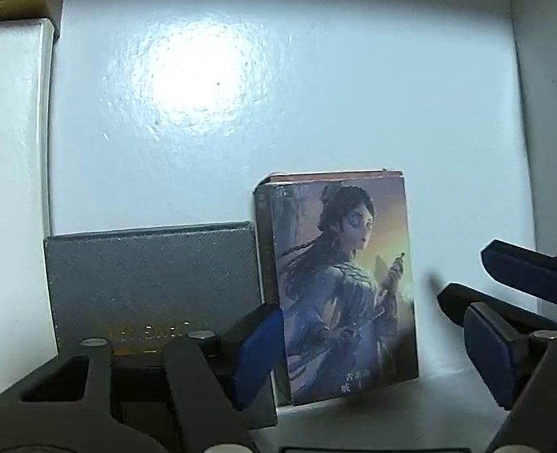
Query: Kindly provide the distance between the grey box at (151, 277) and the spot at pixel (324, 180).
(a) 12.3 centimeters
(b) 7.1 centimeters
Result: b
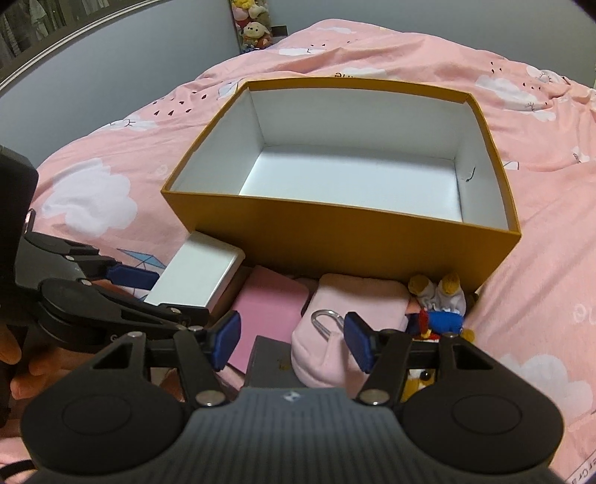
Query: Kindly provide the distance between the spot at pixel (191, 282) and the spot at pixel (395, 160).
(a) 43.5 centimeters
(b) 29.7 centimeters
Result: b
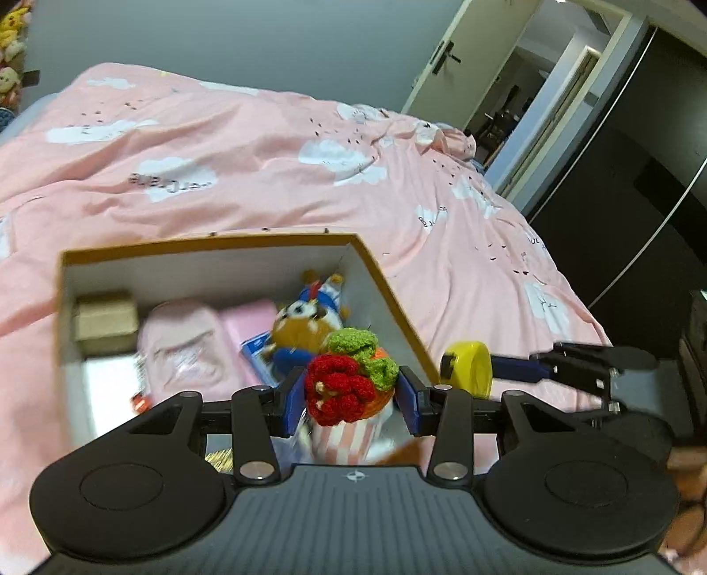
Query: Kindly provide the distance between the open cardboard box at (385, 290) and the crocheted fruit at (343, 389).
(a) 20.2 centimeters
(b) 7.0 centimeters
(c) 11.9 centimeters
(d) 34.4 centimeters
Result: a
